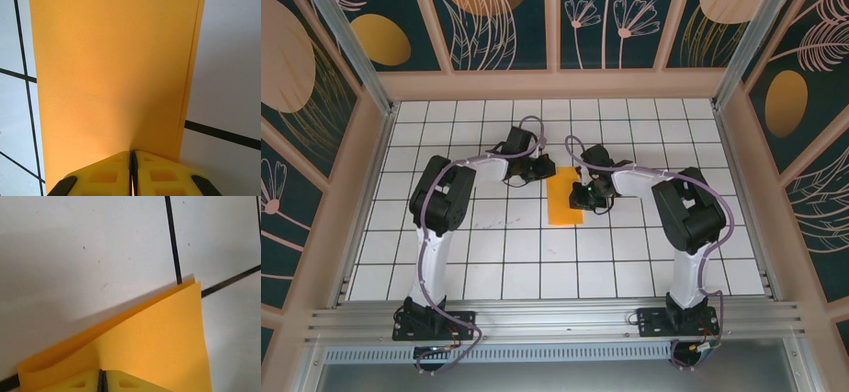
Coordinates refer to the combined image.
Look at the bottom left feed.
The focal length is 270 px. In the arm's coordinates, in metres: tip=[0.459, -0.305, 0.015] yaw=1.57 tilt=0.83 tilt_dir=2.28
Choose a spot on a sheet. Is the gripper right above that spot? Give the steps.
Sheet: pixel (154, 336)
Going straight down, the gripper lands at: (94, 378)
Gap right in the image ≈ 0.031 m
Gap up in the image ≈ 0.013 m
Image right, in the arm's axes = (cos(yaw), sin(yaw)) = (cos(1.57), sin(1.57)) = (0.001, 1.000)
Image up, in the arm's axes = (-sin(yaw), cos(yaw)) = (-1.000, 0.001)
Move = gap right × image right + gap up × image up = 0.031 × (0.001, 1.000) + 0.013 × (-1.000, 0.001) = (-0.013, 0.031) m
Goal = tip + move = (0.459, -0.305) + (-0.013, 0.031) = (0.446, -0.274) m
Length of the move = √((-0.013)² + 0.031²) = 0.034 m
Lined up (within 0.02 m)? 0.034 ≥ 0.02, so no
